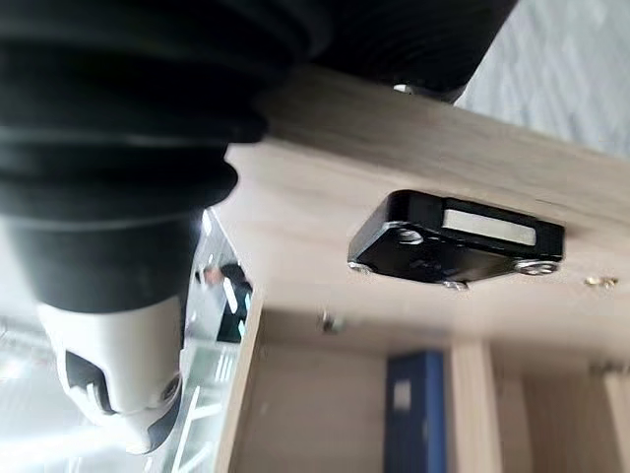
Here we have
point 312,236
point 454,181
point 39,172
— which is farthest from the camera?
point 312,236

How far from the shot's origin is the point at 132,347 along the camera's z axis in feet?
0.350

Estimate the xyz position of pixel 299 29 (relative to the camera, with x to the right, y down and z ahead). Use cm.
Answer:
(0.0, -4.7, 6.5)

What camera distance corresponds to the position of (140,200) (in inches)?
2.76

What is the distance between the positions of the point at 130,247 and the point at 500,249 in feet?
0.346

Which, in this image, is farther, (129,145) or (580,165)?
(580,165)

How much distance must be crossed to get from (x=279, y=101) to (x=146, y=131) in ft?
0.125

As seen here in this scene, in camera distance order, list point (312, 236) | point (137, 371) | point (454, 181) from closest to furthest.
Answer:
point (454, 181)
point (137, 371)
point (312, 236)

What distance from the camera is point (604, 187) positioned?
3.81 inches

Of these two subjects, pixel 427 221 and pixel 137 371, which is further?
pixel 137 371

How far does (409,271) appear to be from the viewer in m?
0.118

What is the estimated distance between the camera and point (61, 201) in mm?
66

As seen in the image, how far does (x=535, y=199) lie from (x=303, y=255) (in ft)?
0.449

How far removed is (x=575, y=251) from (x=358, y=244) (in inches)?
3.12

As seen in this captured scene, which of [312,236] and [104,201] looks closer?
[104,201]

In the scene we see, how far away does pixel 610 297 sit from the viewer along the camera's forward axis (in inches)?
7.79

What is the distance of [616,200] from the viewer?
0.317 feet

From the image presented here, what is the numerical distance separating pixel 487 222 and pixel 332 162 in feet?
0.165

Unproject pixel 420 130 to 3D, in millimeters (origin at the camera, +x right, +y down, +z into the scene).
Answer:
(35, -36, 92)

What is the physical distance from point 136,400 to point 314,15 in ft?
0.585

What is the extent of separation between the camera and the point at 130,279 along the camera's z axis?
87 millimetres

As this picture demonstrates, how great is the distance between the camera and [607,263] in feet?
0.380

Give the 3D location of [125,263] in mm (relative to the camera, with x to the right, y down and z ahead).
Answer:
(-46, 3, 82)
